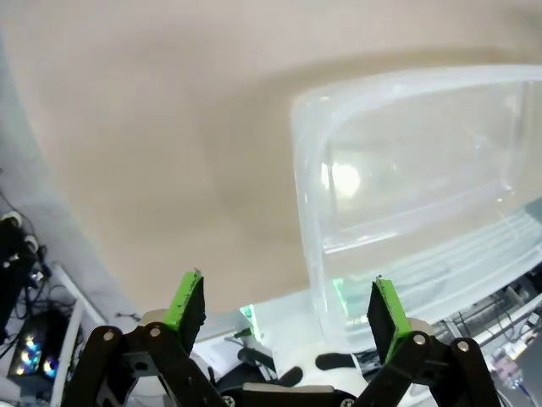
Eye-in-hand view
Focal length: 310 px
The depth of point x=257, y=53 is 20 cm.
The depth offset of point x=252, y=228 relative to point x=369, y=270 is -6 cm.
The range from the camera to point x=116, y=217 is 24 cm.
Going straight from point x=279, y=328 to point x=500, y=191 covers 36 cm.
